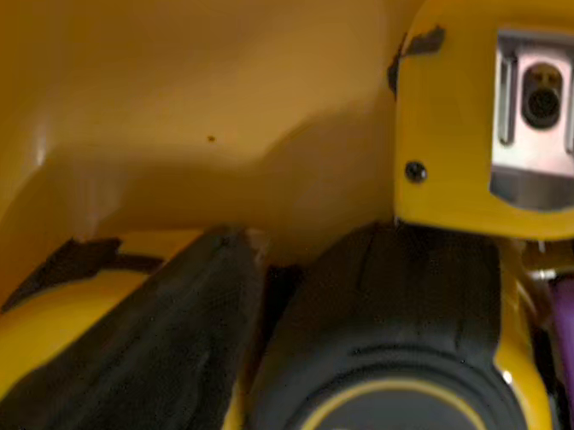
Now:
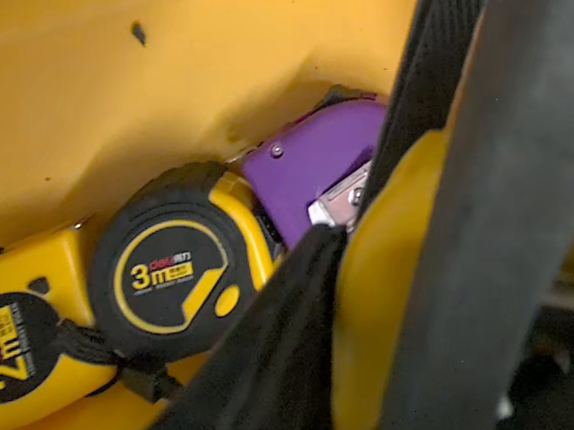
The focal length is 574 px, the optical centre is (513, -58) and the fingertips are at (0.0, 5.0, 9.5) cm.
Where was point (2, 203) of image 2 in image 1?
[133, 149]
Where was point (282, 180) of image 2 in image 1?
out of view
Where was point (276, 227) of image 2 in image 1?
out of view
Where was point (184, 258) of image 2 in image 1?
out of view
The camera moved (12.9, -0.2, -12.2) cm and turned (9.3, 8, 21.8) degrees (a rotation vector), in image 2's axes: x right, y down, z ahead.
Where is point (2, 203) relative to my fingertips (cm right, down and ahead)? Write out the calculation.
Match in image 1: (133, 149)
Lens distortion: small
Corrected for the turn = (133, 149) rotated by (-9.3, -8, -21.8) degrees = (110, 467)
Shift in y = 467 - 203 = 264 px
Pixels from centre = 467 - (-58) = 525 px
Depth = (focal length * move down - pixels from centre * move ahead) / shift = (574 * (-0.2) - 525 * (-12.2)) / 264 = (-114.8 - (-6405)) / 264 = 6290.2 / 264 = 23.8 cm
Right of the camera: about -21.3 cm
Down from the camera: about 10.2 cm
From the fingertips = (right, down, depth) - fingertips = (-21.3, 10.2, 23.8) - (0.0, 5.0, 9.5) = (-21.3, 5.2, 14.3) cm
Between the fingers? no
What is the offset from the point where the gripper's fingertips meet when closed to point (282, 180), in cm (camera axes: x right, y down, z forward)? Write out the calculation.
Match in image 1: out of view, so can't triangulate
Estimated depth: about 22.7 cm
Right of the camera: about -9.2 cm
Down from the camera: about 8.8 cm
From the fingertips = (right, down, depth) - fingertips = (-9.2, 8.8, 22.7) - (0.0, 5.0, 9.5) = (-9.2, 3.8, 13.2) cm
Between the fingers? no
